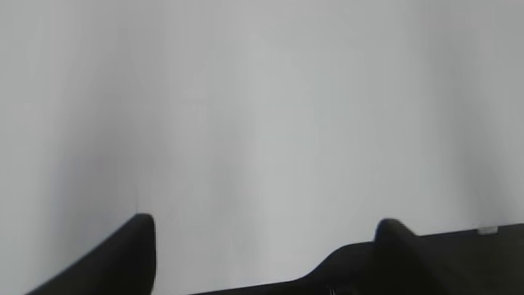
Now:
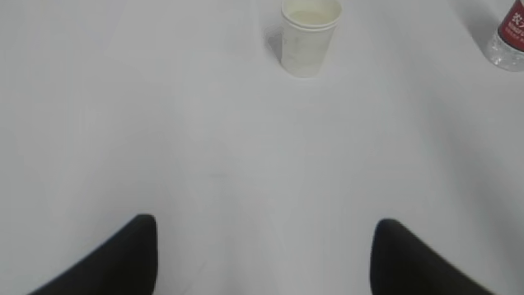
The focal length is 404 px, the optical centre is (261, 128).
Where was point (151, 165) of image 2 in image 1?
[136, 85]
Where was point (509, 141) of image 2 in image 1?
[506, 72]
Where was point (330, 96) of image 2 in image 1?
[330, 9]
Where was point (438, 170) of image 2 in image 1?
[427, 102]
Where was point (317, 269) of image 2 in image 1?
[296, 198]
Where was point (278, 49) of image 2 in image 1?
out of view
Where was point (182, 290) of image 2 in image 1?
[171, 214]
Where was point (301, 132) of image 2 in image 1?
[295, 53]
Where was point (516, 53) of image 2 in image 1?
out of view
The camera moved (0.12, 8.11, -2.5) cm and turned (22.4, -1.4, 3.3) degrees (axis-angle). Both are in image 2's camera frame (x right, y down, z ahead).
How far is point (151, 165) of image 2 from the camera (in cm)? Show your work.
In image 1: (136, 85)
Lens distortion: small
Corrected for the turn = (136, 85) rotated by (-22.4, 1.4, -3.3) degrees = (145, 253)
Disparity in y = 253 - 165 = 88 px
Pixels from centre = 253 - 128 = 125 px
Depth = (focal length * move down - pixels from centre * move ahead) / disparity = (404 * 8.11 - 125 * (-2.5)) / 88 = (3276.44 - (-312.5)) / 88 = 3588.94 / 88 = 40.8 cm
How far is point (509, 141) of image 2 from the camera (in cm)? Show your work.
In image 1: (506, 72)
Lens distortion: small
Corrected for the turn = (506, 72) rotated by (-22.4, 1.4, -3.3) degrees = (525, 218)
Disparity in y = 218 - 141 = 77 px
Pixels from centre = 218 - 128 = 90 px
Depth = (focal length * move down - pixels from centre * move ahead) / disparity = (404 * 8.11 - 90 * (-2.5)) / 77 = (3276.44 - (-225)) / 77 = 3501.44 / 77 = 45.5 cm
